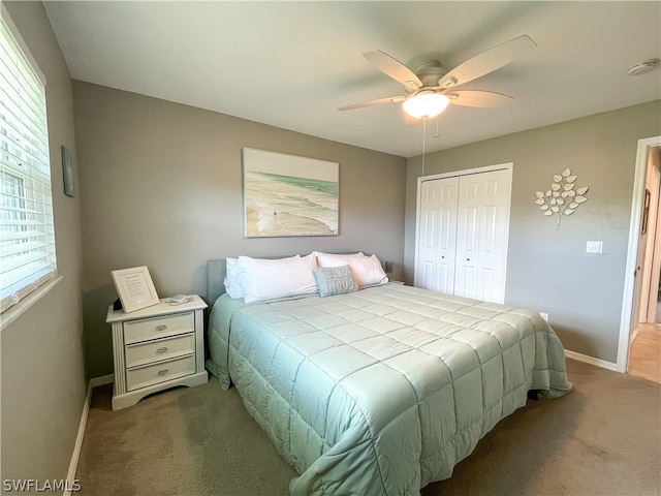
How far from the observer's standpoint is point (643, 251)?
128 inches

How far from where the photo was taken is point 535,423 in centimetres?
191

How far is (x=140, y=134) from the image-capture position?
2346mm

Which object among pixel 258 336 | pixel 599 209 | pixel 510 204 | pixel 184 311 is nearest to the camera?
pixel 258 336

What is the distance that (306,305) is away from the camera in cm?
233

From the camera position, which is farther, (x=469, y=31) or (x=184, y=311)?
(x=184, y=311)

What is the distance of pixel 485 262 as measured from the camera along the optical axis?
137 inches

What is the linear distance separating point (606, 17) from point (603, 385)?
263cm

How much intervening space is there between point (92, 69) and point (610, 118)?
4.19m

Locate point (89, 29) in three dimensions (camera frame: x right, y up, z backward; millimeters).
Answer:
(-1313, 1189, -1563)

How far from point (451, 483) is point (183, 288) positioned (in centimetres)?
239

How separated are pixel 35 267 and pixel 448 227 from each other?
3861 millimetres

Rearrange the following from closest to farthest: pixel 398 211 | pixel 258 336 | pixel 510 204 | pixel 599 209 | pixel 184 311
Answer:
pixel 258 336 → pixel 184 311 → pixel 599 209 → pixel 510 204 → pixel 398 211

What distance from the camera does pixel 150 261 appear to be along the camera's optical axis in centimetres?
243

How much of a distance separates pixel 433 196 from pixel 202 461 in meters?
3.74

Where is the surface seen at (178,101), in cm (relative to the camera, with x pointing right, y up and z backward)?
(-130, 125, -246)

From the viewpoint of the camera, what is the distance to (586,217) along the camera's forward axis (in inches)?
108

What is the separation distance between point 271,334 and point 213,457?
72cm

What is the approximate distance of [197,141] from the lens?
2.59 metres

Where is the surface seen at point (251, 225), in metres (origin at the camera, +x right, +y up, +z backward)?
(-0.80, 0.23, -2.92)

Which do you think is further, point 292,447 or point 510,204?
point 510,204

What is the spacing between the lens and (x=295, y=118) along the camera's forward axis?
2.79 metres

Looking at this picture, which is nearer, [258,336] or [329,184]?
[258,336]
